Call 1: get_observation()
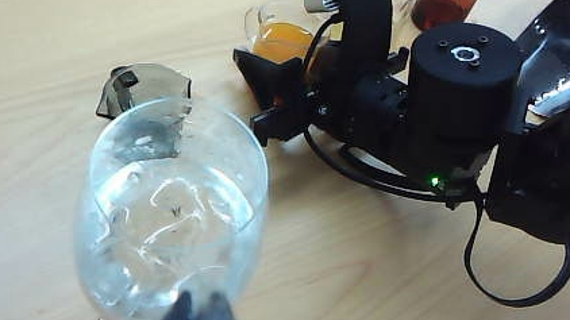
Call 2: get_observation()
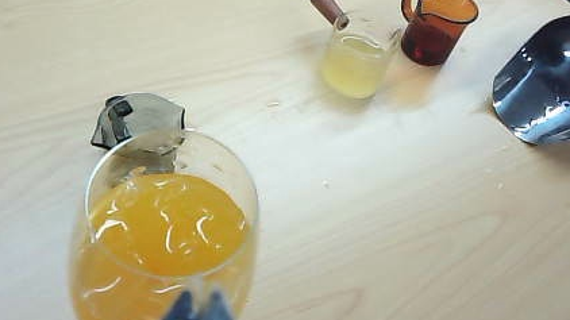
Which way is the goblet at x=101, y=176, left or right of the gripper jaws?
Left
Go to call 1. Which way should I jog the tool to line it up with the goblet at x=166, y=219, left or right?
Left
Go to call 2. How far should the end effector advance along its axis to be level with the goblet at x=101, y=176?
141 millimetres
